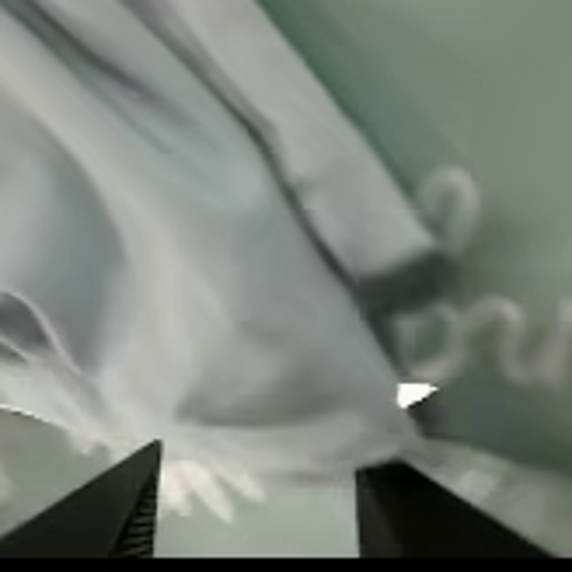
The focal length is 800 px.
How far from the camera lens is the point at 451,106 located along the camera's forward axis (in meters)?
0.13

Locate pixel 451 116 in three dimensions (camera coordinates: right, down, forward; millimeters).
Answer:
(27, -27, 131)

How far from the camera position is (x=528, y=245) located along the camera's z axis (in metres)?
0.13

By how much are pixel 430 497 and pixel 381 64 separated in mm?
82

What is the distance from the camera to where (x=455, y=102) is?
5.09 inches

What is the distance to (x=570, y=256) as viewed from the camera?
5.12 inches

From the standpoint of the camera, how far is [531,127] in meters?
0.12

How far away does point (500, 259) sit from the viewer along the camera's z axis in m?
0.14

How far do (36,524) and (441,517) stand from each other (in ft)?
0.24

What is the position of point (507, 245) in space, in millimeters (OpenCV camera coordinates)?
(37, -7, 137)

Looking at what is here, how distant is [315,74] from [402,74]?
0.02 metres

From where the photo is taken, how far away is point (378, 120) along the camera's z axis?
0.459ft

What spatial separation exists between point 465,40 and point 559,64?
0.58 inches

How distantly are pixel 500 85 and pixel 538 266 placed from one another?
0.03 m

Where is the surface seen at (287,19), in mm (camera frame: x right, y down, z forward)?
(0, -46, 140)

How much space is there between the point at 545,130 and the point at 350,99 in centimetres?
3.5

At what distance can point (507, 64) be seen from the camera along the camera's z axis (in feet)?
0.40

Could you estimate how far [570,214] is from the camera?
0.415 feet
